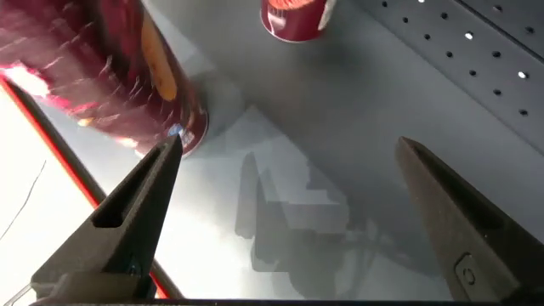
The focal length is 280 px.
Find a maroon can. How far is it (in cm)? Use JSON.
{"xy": [295, 18], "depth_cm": 23.7}
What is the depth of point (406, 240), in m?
0.227
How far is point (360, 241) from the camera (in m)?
0.225
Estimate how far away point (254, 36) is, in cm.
28.5
